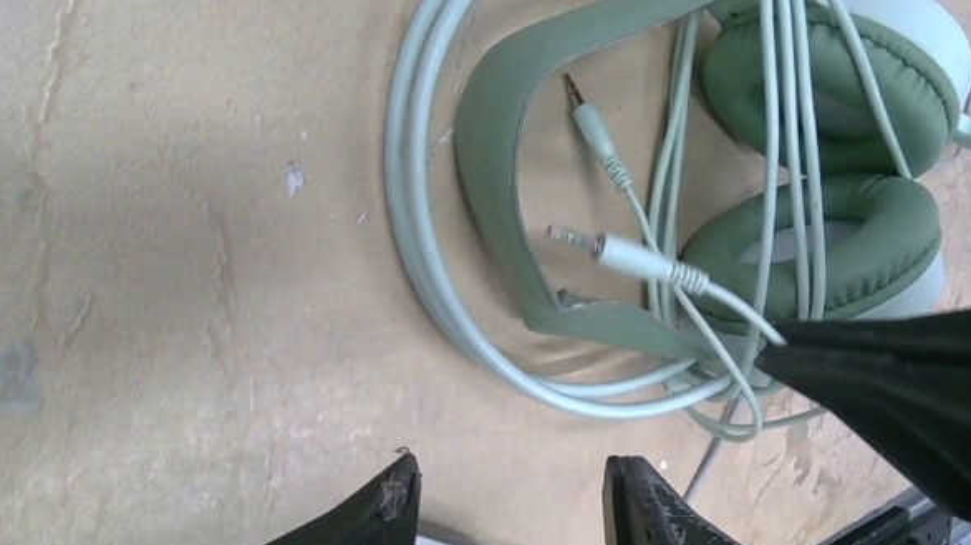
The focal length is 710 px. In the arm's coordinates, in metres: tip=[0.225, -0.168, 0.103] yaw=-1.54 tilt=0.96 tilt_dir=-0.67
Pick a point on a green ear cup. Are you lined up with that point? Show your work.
Green ear cup: at (879, 257)
Going straight down, the gripper lands at: (328, 395)
Gap right in the picture ≈ 0.167 m
Gap up in the picture ≈ 0.042 m
Picture right, in the arm's axes = (cos(yaw), sin(yaw)) = (cos(-1.54), sin(-1.54)) = (0.031, -1.000)
Picture up, in the arm's axes = (-sin(yaw), cos(yaw)) = (1.000, 0.031)
Move = gap right · picture right + gap up · picture up = 0.167 · (0.031, -1.000) + 0.042 · (1.000, 0.031) = (0.047, -0.166) m
Target = tip + move = (0.225, -0.168) + (0.047, -0.166) = (0.272, -0.334) m
Distance to move = √(0.047² + (-0.166)²) = 0.173 m
Lined up (within 0.02 m)? 0.173 ≥ 0.02, so no
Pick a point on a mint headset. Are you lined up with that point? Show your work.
Mint headset: at (840, 58)
Going straight down, the gripper lands at: (328, 395)
Gap right in the picture ≈ 0.150 m
Gap up in the picture ≈ 0.109 m
Picture right, in the arm's axes = (cos(yaw), sin(yaw)) = (cos(-1.54), sin(-1.54)) = (0.031, -1.000)
Picture up, in the arm's axes = (-sin(yaw), cos(yaw)) = (1.000, 0.031)
Move = gap right · picture right + gap up · picture up = 0.150 · (0.031, -1.000) + 0.109 · (1.000, 0.031) = (0.114, -0.147) m
Target = tip + move = (0.225, -0.168) + (0.114, -0.147) = (0.339, -0.315) m
Distance to move = √(0.114² + (-0.147)²) = 0.186 m
Lined up (within 0.02 m)? 0.186 ≥ 0.02, so no
